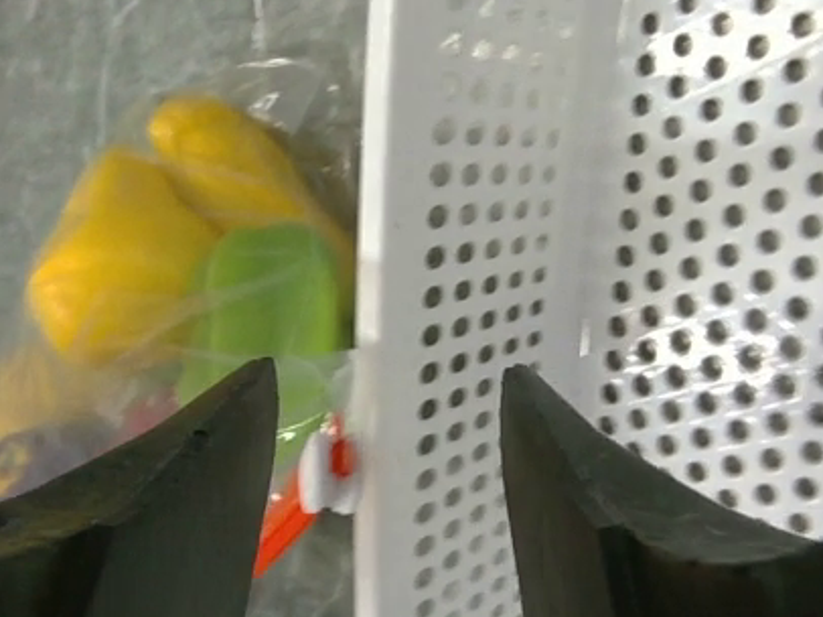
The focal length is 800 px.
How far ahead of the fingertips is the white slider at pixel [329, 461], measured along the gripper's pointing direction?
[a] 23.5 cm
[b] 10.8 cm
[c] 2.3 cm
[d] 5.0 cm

c

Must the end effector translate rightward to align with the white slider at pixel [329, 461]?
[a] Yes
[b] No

b

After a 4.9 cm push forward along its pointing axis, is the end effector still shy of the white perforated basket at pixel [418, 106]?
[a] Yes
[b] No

a

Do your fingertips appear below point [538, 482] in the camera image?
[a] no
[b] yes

a

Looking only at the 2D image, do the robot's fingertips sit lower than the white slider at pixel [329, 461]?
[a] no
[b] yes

a

